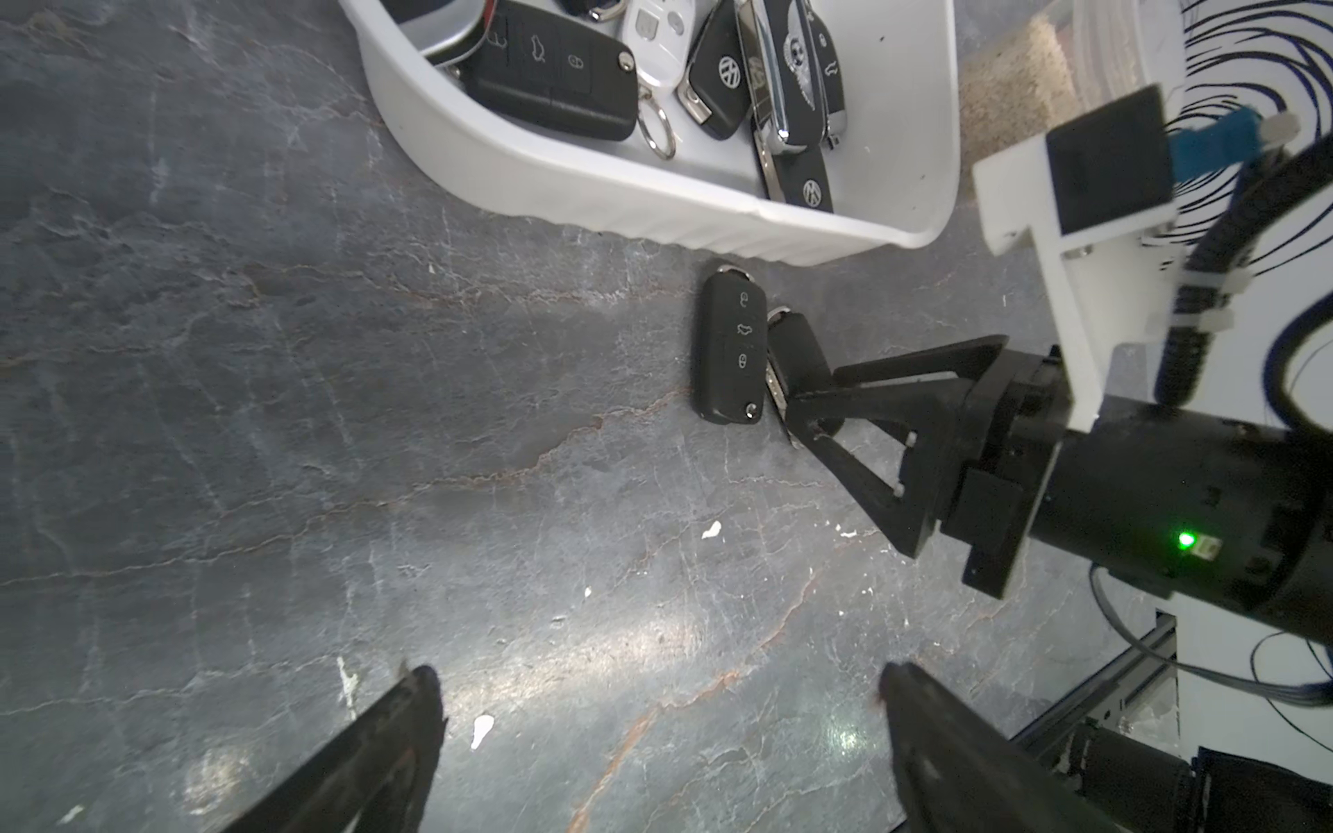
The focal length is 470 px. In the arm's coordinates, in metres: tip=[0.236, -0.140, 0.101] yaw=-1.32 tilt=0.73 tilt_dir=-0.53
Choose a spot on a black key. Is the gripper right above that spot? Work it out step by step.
Black key: at (715, 91)
Going straight down, the gripper lands at: (526, 570)
Gap right in the image ≈ 0.078 m
Gap up in the image ≈ 0.191 m
Image right, in the arm's axes = (cos(yaw), sin(yaw)) = (cos(-1.32), sin(-1.32)) = (0.248, -0.969)
Image up, in the arm's axes = (-sin(yaw), cos(yaw)) = (0.969, 0.248)
Move = gap right × image right + gap up × image up = 0.078 × (0.248, -0.969) + 0.191 × (0.969, 0.248) = (0.204, -0.028) m
Target = tip + move = (0.236, -0.140) + (0.204, -0.028) = (0.440, -0.168) m
Length of the move = √(0.204² + (-0.028)²) = 0.206 m
Lined up (within 0.02 m)? 0.206 ≥ 0.02, so no
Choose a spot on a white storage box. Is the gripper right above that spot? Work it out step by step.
White storage box: at (691, 200)
Going straight down, the gripper lands at: (526, 570)
Gap right in the image ≈ 0.029 m
Gap up in the image ≈ 0.113 m
Image right, in the arm's axes = (cos(yaw), sin(yaw)) = (cos(-1.32), sin(-1.32)) = (0.248, -0.969)
Image up, in the arm's axes = (-sin(yaw), cos(yaw)) = (0.969, 0.248)
Move = gap right × image right + gap up × image up = 0.029 × (0.248, -0.969) + 0.113 × (0.969, 0.248) = (0.117, 0.000) m
Target = tip + move = (0.236, -0.140) + (0.117, 0.000) = (0.353, -0.140) m
Length of the move = √(0.117² + 0.000²) = 0.117 m
Lined up (within 0.02 m)? 0.117 ≥ 0.02, so no
